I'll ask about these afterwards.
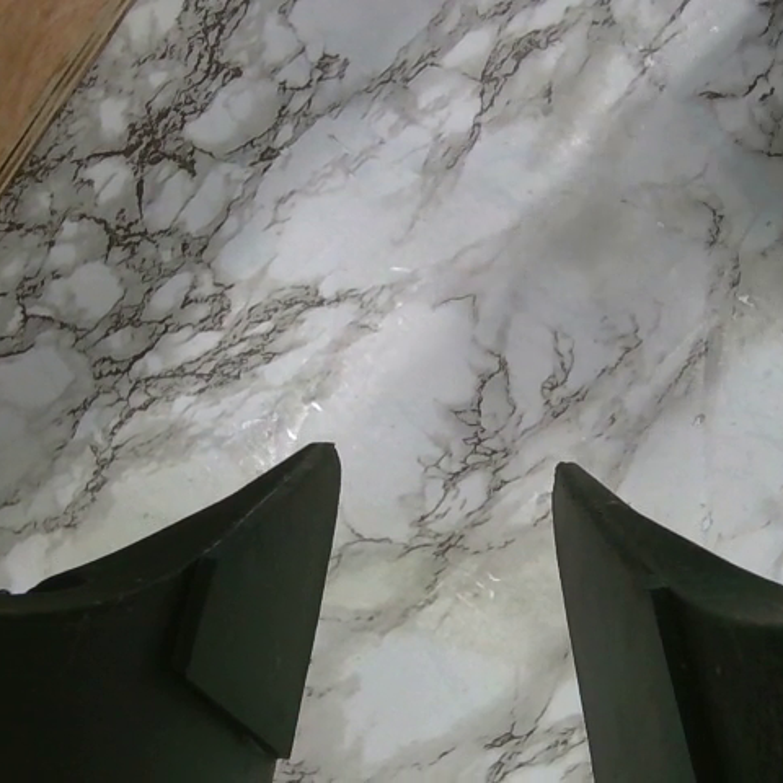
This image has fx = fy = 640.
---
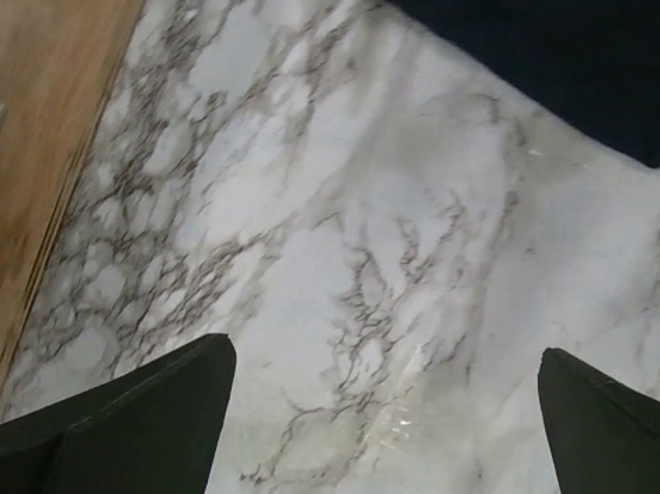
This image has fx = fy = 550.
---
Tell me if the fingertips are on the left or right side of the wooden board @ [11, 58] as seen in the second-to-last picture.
right
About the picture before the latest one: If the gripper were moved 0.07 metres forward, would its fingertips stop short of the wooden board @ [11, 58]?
yes
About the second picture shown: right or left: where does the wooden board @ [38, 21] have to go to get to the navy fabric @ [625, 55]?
right
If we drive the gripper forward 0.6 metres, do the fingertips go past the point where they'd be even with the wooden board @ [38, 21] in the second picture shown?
yes
